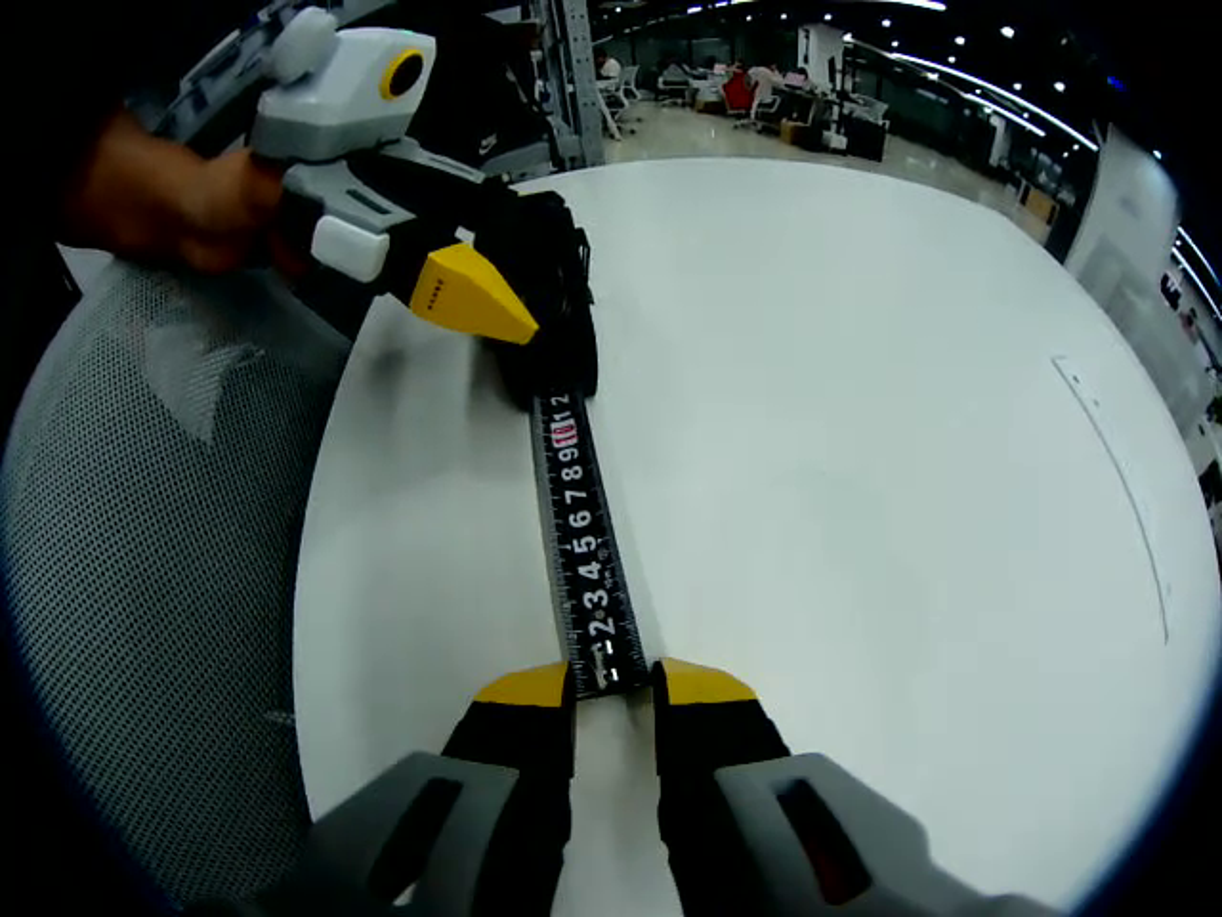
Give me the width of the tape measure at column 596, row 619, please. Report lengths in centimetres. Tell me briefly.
The physical width of the tape measure at column 596, row 619 comes out to 2.5 centimetres.
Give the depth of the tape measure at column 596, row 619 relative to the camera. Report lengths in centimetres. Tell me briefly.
In camera coordinates, the tape measure at column 596, row 619 has a depth of 12.1 centimetres.
